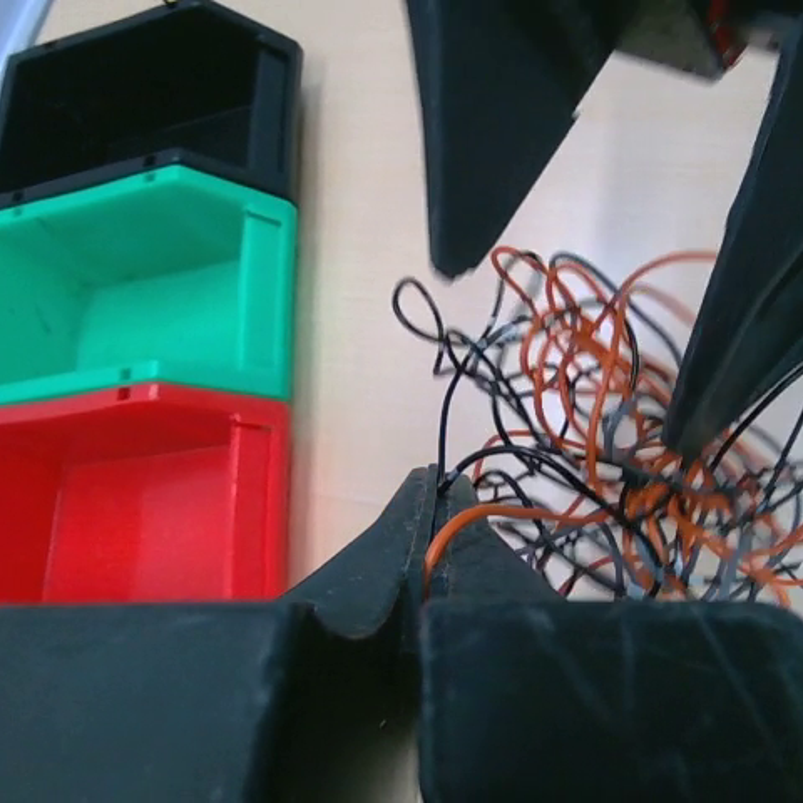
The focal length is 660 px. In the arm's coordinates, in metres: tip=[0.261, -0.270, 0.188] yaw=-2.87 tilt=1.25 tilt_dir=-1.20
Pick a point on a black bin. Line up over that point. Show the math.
Black bin: pixel (184, 82)
Spot straight below the gripper: (561, 564)
Error right in the picture: about -0.221 m
Error up in the picture: about 0.314 m
Picture right, in the arm's axes = (cos(yaw), sin(yaw)) = (cos(-2.87), sin(-2.87)) = (-0.963, -0.268)
Picture up, in the arm's axes = (-sin(yaw), cos(yaw)) = (0.268, -0.963)
Move = error right * picture right + error up * picture up = -0.221 * (-0.963, -0.268) + 0.314 * (0.268, -0.963) = (0.297, -0.243) m
New position = tip + move = (0.261, -0.270) + (0.297, -0.243) = (0.558, -0.513) m
Length of the move = sqrt(0.297^2 + (-0.243)^2) = 0.384 m
Lined up before the move (within 0.02 m)? 0.384 >= 0.02, so no
